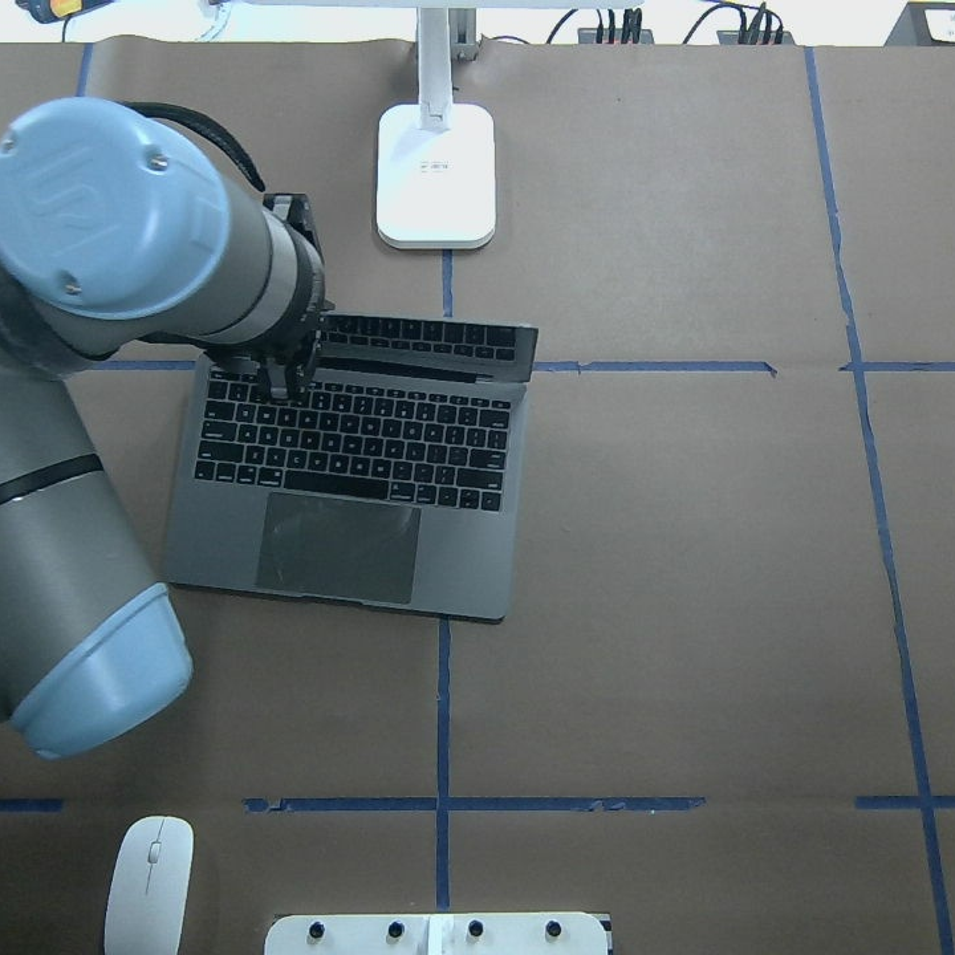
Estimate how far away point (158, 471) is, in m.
0.86
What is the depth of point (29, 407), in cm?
37.3
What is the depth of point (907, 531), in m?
0.84
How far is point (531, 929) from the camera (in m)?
0.71
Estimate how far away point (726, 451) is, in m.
0.87
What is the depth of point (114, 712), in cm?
37.3
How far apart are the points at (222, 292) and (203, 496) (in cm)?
46.6
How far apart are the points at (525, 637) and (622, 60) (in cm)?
65.6
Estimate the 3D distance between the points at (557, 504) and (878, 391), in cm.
33.4
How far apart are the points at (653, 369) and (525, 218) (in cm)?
21.3
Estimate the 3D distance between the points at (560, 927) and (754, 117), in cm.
83.2
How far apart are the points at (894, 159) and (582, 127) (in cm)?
33.2
